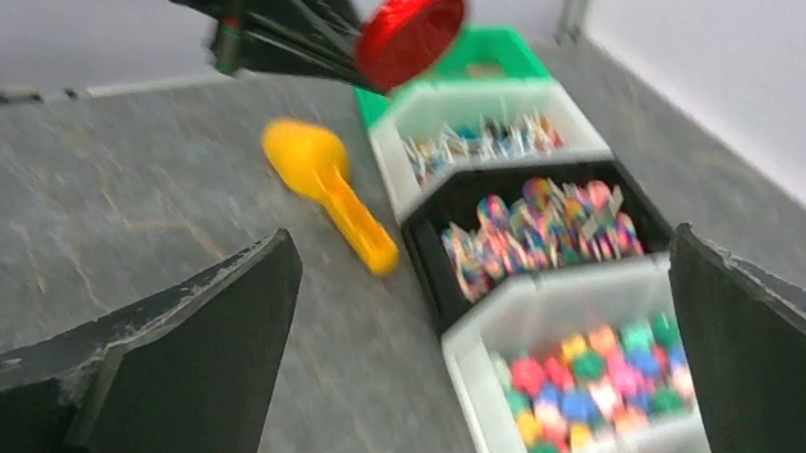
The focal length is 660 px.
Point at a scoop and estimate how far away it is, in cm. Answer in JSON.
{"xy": [305, 151], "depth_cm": 56.5}
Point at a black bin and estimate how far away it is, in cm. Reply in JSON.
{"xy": [450, 206], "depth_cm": 51.4}
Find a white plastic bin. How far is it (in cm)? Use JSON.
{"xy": [436, 106], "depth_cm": 59.7}
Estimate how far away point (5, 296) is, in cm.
43.7
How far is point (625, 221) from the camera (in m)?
0.513
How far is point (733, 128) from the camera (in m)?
0.763
